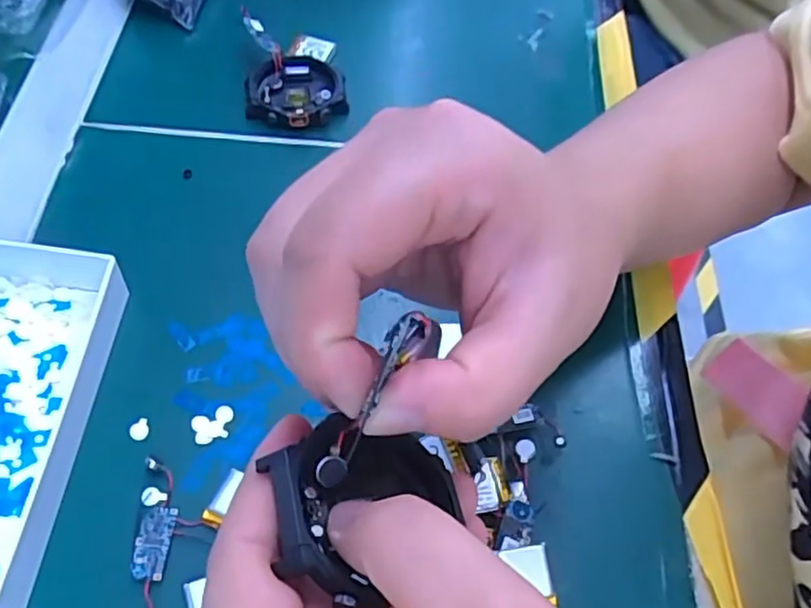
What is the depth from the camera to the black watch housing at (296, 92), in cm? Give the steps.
Opposite edges: (245, 93), (346, 93)
Real span across the view: about 5.5 cm
Apparent span = 346 - 245 = 101 px
Focal length: about 670 px
Distance from the camera = focal length * real span / apparent span = 670 * 5.5 / 101 = 36.5 cm
